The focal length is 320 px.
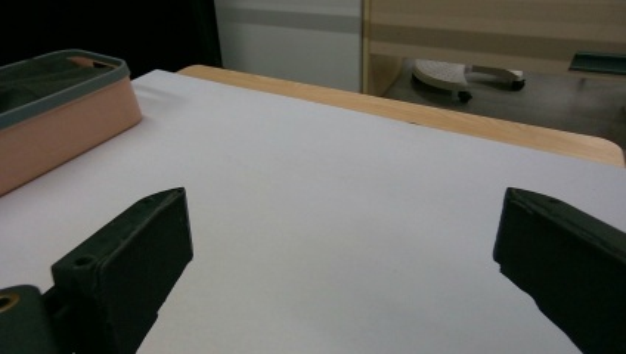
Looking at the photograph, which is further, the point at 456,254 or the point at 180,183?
the point at 180,183

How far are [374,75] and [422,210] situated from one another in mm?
1460

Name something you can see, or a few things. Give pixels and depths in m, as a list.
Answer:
- tray (65, 111): 0.406 m

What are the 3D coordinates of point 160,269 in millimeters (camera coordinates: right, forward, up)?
(-36, 76, -22)

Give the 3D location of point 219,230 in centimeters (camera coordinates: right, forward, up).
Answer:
(-9.2, 31.5, -5.3)

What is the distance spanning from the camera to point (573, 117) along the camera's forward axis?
1.532 meters

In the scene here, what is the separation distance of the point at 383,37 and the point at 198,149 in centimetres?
125.0

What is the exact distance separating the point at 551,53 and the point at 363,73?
740 mm

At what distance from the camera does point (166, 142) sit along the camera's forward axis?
454mm

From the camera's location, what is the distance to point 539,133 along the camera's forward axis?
435 mm

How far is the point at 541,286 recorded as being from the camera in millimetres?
76

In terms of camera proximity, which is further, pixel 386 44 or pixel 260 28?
pixel 260 28

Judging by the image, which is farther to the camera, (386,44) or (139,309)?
(386,44)

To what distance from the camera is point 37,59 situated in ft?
1.668

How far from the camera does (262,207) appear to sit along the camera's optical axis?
1.104 feet

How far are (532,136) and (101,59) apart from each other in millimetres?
648

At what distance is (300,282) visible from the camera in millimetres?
264

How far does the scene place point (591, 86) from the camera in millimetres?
1764
